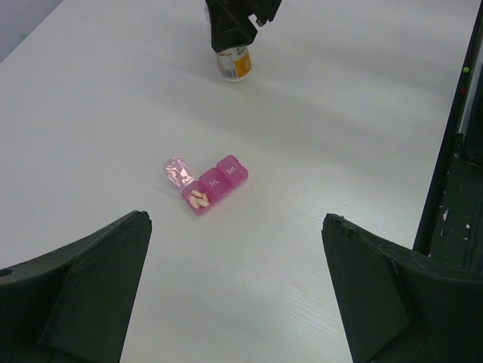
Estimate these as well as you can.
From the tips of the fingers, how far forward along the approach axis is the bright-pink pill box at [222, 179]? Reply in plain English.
Along the gripper's pointing direction, the bright-pink pill box at [222, 179] lies ahead of the fingertips by 167 millimetres.

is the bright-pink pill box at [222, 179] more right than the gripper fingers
No

